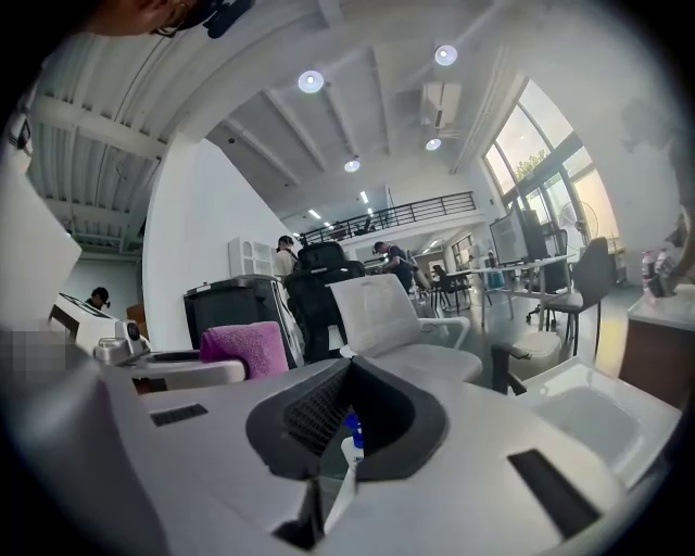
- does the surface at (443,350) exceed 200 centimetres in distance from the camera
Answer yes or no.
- no
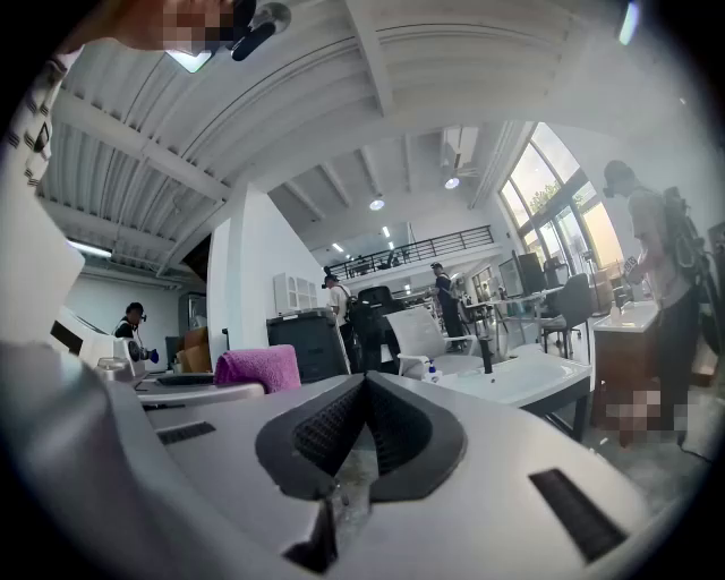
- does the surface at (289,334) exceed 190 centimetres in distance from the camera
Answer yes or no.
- no
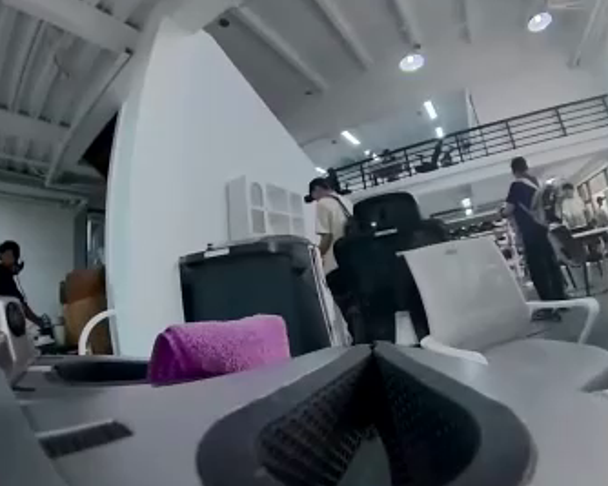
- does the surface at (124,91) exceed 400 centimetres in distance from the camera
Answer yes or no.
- no
